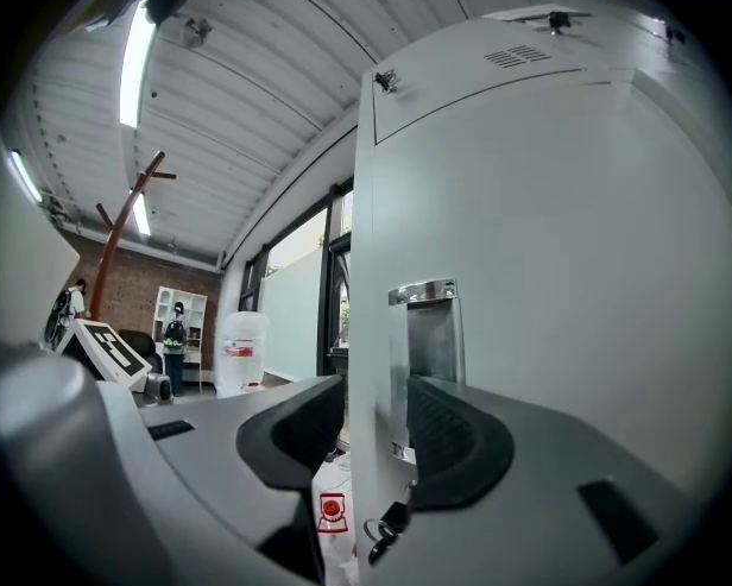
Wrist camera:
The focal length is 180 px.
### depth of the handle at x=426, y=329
10.0 centimetres

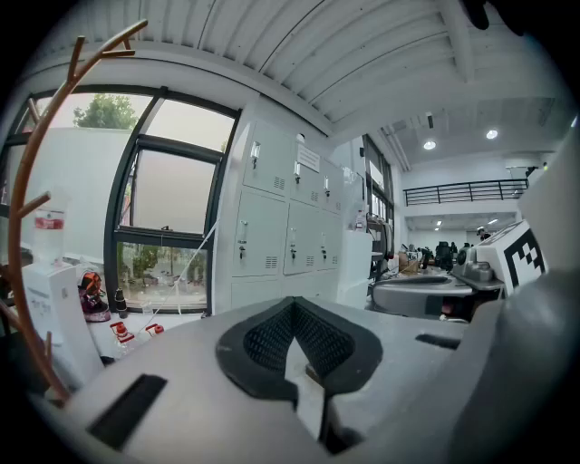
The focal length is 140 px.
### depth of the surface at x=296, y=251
83.1 centimetres

